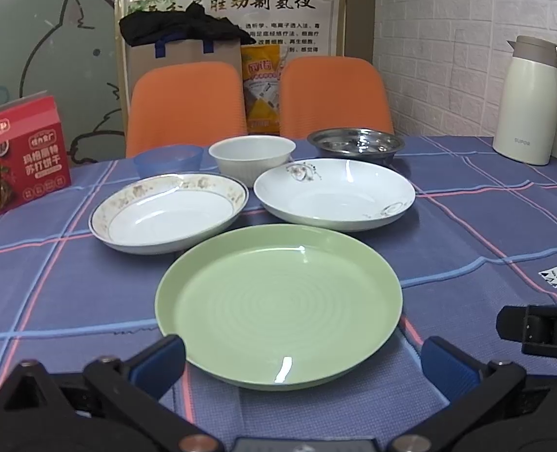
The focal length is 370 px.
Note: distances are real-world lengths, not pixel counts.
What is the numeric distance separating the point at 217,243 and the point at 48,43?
5.055 ft

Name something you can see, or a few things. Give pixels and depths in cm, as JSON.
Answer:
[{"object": "green plate", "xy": [278, 307], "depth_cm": 26.5}]

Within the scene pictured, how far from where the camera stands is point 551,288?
0.258m

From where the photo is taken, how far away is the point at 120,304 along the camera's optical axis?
0.270 m

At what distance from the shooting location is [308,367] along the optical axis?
211 millimetres

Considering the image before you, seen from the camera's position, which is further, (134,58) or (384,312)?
(134,58)

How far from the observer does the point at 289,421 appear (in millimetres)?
178

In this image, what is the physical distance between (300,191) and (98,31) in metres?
1.370

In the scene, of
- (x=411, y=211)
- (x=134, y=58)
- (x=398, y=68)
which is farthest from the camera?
(x=398, y=68)

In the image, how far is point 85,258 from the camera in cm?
33.2

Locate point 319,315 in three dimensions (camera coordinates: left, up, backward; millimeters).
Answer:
(-29, -64, -254)

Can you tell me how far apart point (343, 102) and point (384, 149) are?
0.624 m

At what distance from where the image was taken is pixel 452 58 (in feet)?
2.983

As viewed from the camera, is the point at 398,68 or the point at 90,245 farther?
the point at 398,68

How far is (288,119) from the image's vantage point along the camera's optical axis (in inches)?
41.37

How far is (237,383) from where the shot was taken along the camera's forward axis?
7.26 inches

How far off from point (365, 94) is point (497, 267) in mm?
917

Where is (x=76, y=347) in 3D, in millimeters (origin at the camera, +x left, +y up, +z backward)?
(150, -85, -226)
